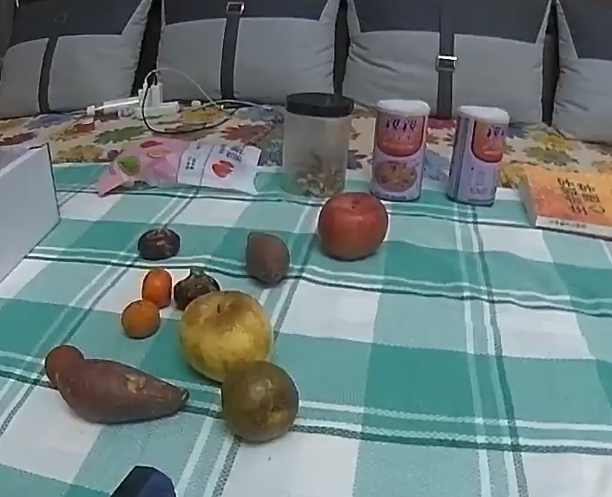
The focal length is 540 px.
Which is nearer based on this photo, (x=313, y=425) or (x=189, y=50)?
(x=313, y=425)

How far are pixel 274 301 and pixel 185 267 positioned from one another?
0.109m

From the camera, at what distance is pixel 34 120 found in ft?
4.854

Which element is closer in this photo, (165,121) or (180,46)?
(165,121)

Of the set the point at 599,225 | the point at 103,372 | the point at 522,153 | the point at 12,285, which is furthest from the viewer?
the point at 522,153

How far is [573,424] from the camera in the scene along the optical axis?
12.44 inches

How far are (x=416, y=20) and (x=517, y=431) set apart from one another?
4.108 feet

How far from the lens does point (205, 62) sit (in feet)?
4.704

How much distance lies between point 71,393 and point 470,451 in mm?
260

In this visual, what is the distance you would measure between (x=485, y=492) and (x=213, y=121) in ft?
3.822

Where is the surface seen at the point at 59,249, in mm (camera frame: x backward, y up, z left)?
(-554, 6, 277)

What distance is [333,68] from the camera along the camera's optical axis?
1456 millimetres

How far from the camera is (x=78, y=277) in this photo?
0.499m

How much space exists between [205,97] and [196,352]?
123.8 centimetres

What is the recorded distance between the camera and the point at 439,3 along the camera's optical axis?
1306 millimetres

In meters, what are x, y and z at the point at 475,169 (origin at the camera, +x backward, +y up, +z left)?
(-0.627, 0.100, -0.203)

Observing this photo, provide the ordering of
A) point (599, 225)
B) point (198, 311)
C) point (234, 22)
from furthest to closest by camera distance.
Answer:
point (234, 22), point (599, 225), point (198, 311)

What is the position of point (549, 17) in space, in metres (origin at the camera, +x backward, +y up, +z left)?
(-1.313, 0.683, -0.657)

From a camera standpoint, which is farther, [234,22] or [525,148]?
[234,22]

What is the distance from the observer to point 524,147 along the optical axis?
1.193 meters

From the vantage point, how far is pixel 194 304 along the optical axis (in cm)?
36.8

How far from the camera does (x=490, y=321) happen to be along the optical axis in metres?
0.425

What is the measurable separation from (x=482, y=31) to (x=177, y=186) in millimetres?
1002
